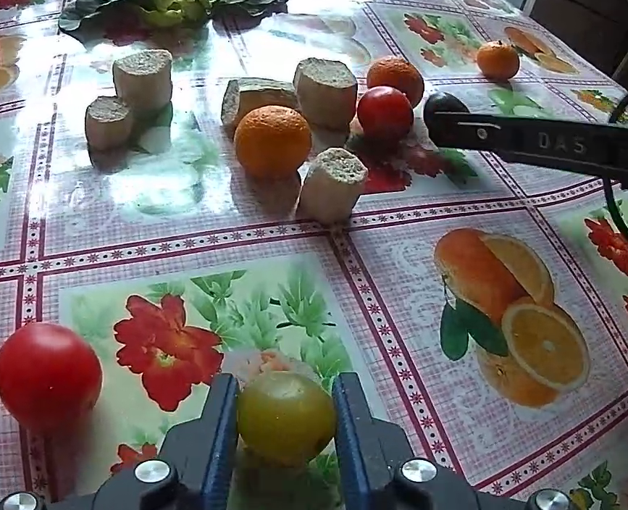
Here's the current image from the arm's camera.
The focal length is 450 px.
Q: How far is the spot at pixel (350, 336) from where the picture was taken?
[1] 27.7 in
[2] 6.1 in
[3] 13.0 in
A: 2
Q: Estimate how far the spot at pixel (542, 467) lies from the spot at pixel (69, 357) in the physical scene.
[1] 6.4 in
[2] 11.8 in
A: 1
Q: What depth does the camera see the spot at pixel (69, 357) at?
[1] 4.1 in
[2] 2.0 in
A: 1
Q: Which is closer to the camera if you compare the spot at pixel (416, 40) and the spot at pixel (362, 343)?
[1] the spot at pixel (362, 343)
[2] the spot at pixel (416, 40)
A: 1
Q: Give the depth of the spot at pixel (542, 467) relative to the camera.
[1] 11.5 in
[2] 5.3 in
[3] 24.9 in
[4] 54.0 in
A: 2
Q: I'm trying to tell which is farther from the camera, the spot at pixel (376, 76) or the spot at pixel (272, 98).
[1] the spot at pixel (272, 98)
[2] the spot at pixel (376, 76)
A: 2
